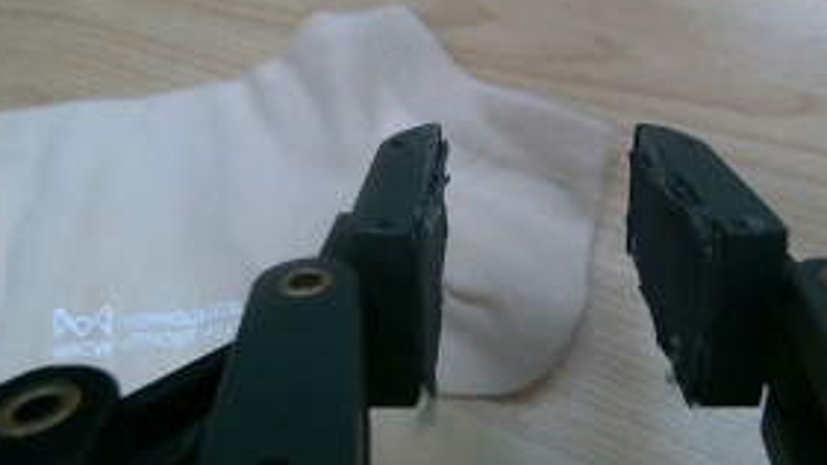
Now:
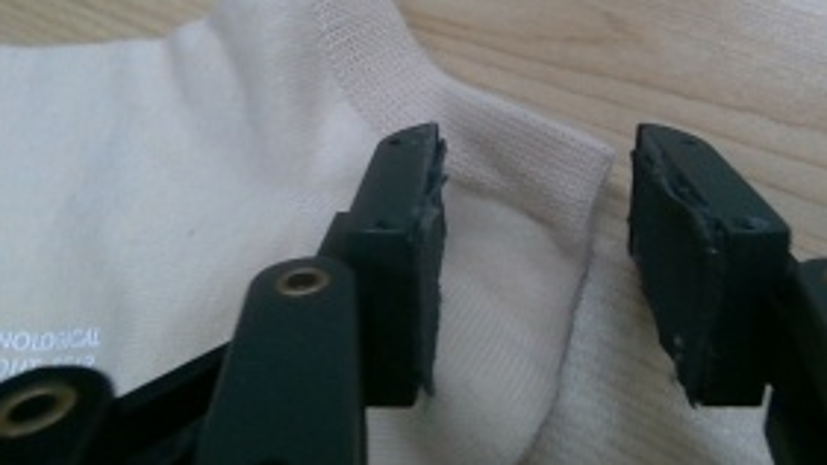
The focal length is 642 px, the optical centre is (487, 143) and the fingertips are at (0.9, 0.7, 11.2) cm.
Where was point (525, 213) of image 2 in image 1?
[546, 181]
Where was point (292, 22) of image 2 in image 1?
[353, 48]
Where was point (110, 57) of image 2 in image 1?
[202, 99]
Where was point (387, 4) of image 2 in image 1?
[423, 31]
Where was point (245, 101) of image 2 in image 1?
[321, 112]
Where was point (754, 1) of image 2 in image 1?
[715, 16]
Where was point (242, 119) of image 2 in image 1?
[320, 126]
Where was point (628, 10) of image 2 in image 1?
[614, 31]
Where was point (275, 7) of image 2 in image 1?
[339, 38]
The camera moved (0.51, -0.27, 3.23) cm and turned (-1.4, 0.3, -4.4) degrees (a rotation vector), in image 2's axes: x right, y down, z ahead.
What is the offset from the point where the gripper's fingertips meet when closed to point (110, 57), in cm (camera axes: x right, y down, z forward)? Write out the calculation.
In image 1: (202, 99)
Lens distortion: small
With the camera's turn undone = (202, 99) rotated by (1.4, -0.3, 4.4) degrees = (202, 61)
Parallax in x = 202 - 110 = 92 px
Pixels from centre = 202 - 487 = -285 px
Depth = (focal length * move right - pixels from centre * move ahead) / parallax = (642 * 0.51 - (-285) * 3.23) / 92 = (327.42 - (-920.55)) / 92 = 1247.97 / 92 = 13.6 cm
Right of the camera = (x - centre x) * depth / focal length = (110 - 487) * 13.6 / 642 = -8.0 cm
Down from the camera = (y - centre y) * depth / focal length = (57 - 143) * 13.6 / 642 = -1.8 cm
Offset = (right, down, depth) - fingertips = (-8.0, -1.8, 13.6) - (0.9, 0.7, 11.2) = (-8.9, -2.5, 2.4) cm
Is that point where the fingertips would close? no
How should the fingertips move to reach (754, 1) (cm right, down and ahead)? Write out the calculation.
In image 1: (715, 16)
Lens distortion: small
With the camera's turn undone = (715, 16) rotated by (1.4, -0.3, 4.4) degrees = (722, 18)
Parallax in x = 722 - 754 = -32 px
Pixels from centre = 722 - 487 = 235 px
Depth = (focal length * move right - pixels from centre * move ahead) / parallax = (642 * 0.51 - 235 * 3.23) / (-32) = (327.42 - 759.05) / (-32) = -431.63 / (-32) = 13.5 cm
Right of the camera = (x - centre x) * depth / focal length = (754 - 487) * 13.5 / 642 = 5.6 cm
Down from the camera = (y - centre y) * depth / focal length = (1 - 143) * 13.5 / 642 = -3.0 cm
Offset = (right, down, depth) - fingertips = (5.6, -3.0, 13.5) - (0.9, 0.7, 11.2) = (4.7, -3.7, 2.3) cm
Is that point where the fingertips would close? no
